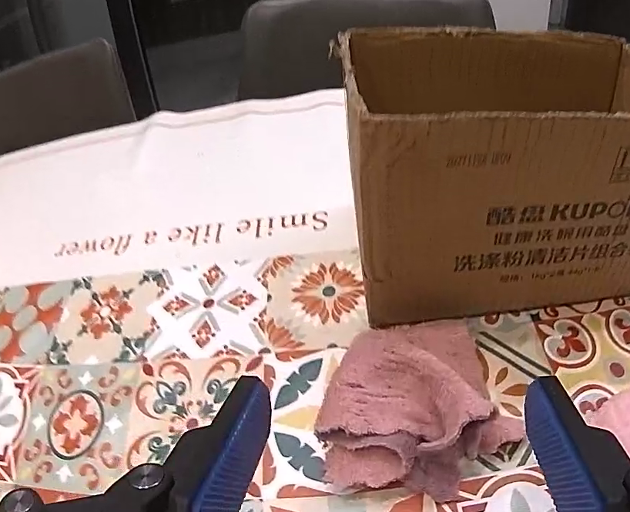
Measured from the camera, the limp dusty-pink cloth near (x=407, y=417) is 221 mm away.
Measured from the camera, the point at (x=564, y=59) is 306 mm away.
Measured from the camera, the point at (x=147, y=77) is 1462 mm away.
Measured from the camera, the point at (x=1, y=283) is 396 mm away.
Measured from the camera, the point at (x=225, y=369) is 299 mm away.
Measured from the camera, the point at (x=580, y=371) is 255 mm away.
